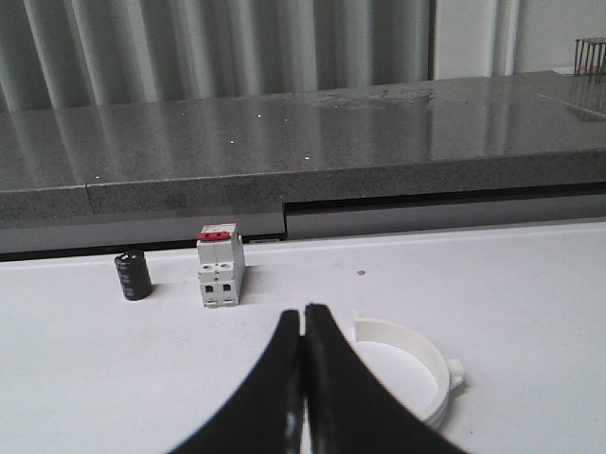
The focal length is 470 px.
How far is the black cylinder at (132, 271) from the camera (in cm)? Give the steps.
Actual span ≈ 5.1 cm
Edges: (127, 252), (140, 298)
Span in the image = √((140 - 127)² + (298 - 252)²) = 48 px
Distance = focal length · actual span / span in the image = 470 · 5.1 / 48 = 49.9 cm
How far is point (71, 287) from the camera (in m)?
0.54
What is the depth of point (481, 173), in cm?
54.8
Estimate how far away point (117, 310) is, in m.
0.48
